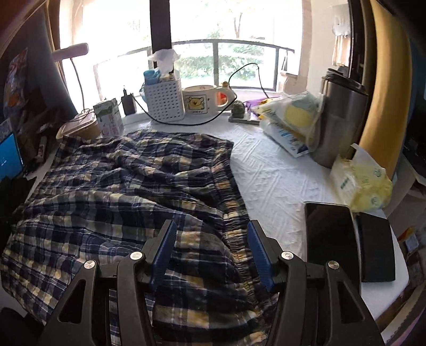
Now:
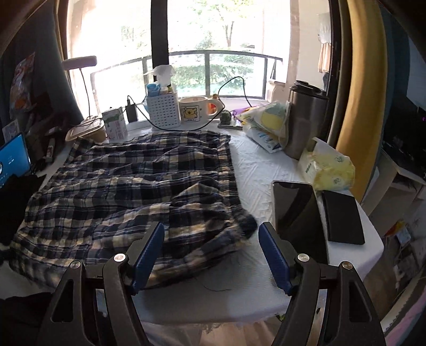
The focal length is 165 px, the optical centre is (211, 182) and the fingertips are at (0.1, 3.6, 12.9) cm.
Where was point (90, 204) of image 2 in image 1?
[69, 223]
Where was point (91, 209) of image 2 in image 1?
[70, 230]
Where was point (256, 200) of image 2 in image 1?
[281, 228]
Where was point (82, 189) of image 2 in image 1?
[61, 203]
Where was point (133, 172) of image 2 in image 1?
[120, 181]
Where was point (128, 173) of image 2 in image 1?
[115, 183]
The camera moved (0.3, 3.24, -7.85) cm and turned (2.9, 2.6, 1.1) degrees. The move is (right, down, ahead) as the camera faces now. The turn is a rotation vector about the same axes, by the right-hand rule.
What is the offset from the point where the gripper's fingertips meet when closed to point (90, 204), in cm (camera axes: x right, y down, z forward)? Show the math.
Same point in image 1: (69, 223)
Lens distortion: too large to triangulate
Estimated depth ≈ 22.7 cm
Right of the camera ≈ -20.9 cm
Down from the camera ≈ 3.8 cm
Offset = (right, down, depth) - fingertips = (-20.9, 3.8, 22.7) - (0.1, 3.6, 12.9) = (-21.0, 0.2, 9.8) cm
Between the fingers? no
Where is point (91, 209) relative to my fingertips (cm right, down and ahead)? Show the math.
Same point in image 1: (70, 230)
Lens distortion: too large to triangulate
Estimated depth ≈ 22.6 cm
Right of the camera ≈ -20.7 cm
Down from the camera ≈ 4.7 cm
Offset = (right, down, depth) - fingertips = (-20.7, 4.7, 22.6) - (0.1, 3.6, 12.9) = (-20.8, 1.1, 9.7) cm
Between the fingers? no
